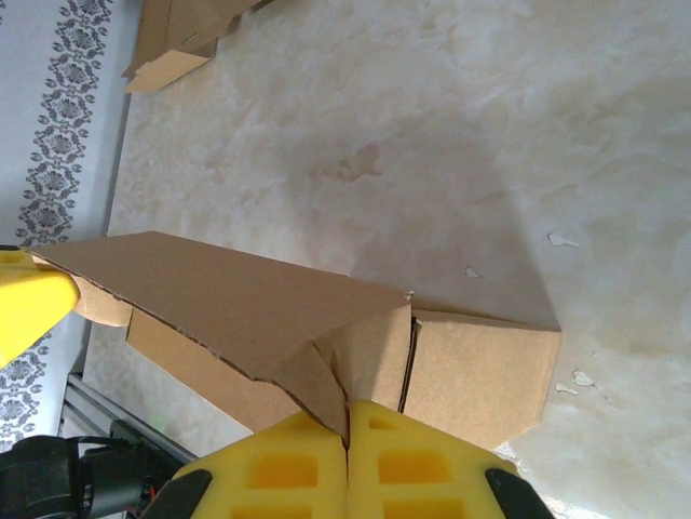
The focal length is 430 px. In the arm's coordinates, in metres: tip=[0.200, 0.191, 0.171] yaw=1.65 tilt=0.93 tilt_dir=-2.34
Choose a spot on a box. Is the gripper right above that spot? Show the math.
Box: pixel (270, 337)
Spot straight below the gripper: (560, 379)
Gap right in the image ≈ -0.011 m
Gap up in the image ≈ 0.019 m
Image right, in the arm's axes = (cos(yaw), sin(yaw)) = (cos(1.65), sin(1.65)) = (-0.079, 0.997)
Image up, in the arm's axes = (-sin(yaw), cos(yaw)) = (-0.997, -0.079)
Move = gap right · image right + gap up · image up = -0.011 · (-0.079, 0.997) + 0.019 · (-0.997, -0.079) = (-0.018, -0.012) m
New position = tip + move = (0.200, 0.191) + (-0.018, -0.012) = (0.182, 0.179) m
Length of the move = √((-0.018)² + (-0.012)²) = 0.022 m
Lined up (within 0.02 m)? 0.022 ≥ 0.02, so no
